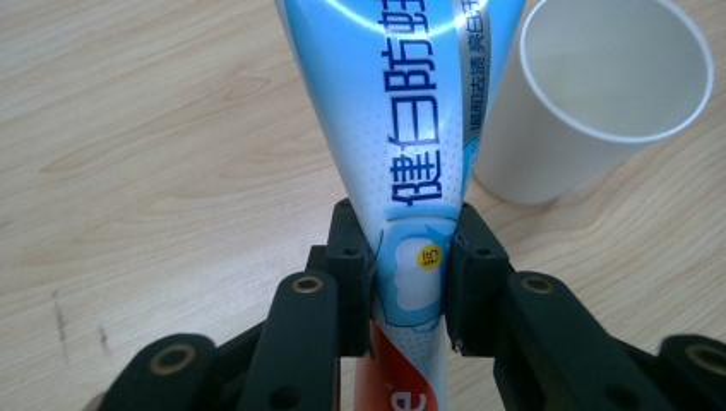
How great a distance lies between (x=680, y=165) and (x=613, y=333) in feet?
0.393

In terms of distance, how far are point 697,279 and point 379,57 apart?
0.819 feet

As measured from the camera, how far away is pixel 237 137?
243 mm

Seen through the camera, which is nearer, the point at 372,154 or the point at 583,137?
the point at 372,154

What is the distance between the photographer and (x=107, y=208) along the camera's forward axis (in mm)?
229

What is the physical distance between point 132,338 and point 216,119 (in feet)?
0.465

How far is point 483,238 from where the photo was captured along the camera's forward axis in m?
0.083

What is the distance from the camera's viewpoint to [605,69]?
0.614ft

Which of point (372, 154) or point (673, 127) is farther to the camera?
point (673, 127)

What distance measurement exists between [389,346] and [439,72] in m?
0.064

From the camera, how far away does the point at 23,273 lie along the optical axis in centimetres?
21.8

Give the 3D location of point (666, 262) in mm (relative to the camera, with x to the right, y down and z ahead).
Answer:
(180, 34, 218)

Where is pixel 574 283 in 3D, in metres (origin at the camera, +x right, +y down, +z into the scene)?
(0.123, 0.045, 0.215)

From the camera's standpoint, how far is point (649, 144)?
13.9 cm

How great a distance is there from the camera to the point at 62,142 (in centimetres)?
24.2

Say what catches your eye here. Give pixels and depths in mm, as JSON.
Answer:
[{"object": "white mug", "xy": [600, 95], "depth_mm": 198}]

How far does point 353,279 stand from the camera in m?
0.079

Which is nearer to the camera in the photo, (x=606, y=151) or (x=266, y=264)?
(x=606, y=151)
